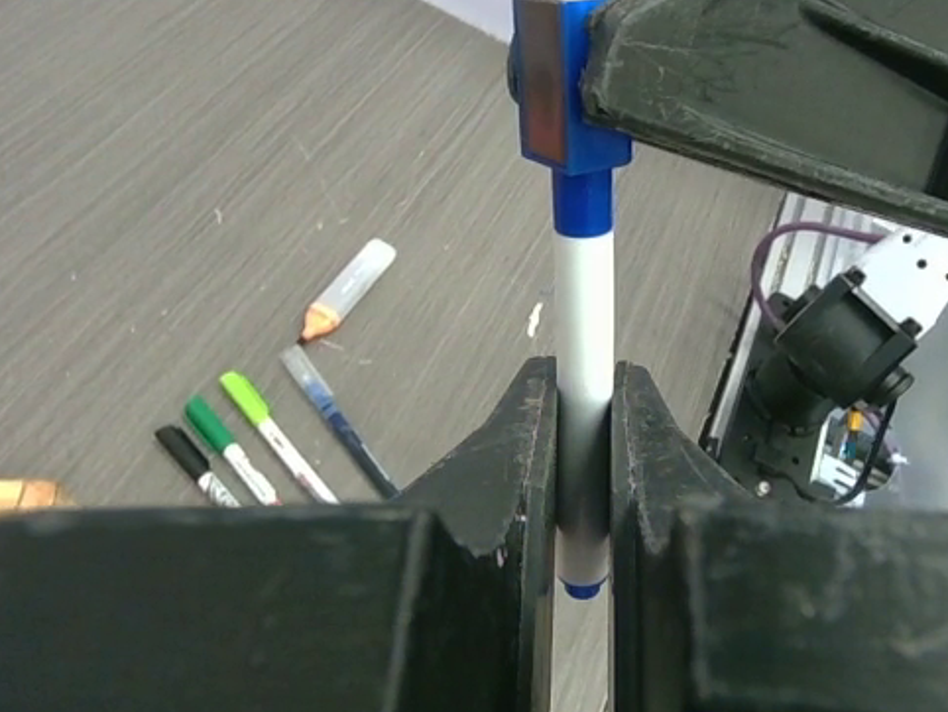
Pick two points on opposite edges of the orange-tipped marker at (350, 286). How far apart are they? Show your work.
True size ≈ 9.8 cm
Edges: (300, 341), (388, 246)
Size in pixels = √((388 - 300)² + (341 - 246)²) = 129 px
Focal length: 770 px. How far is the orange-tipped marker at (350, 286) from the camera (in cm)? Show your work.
Depth = focal length · true size / size in pixels = 770 · 9.8 / 129 = 58.5 cm
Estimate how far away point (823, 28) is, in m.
0.108
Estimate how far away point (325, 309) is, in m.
0.538
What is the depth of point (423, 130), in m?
0.676
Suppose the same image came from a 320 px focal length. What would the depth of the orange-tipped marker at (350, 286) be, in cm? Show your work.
Depth = focal length · true size / size in pixels = 320 · 9.8 / 129 = 24.3 cm
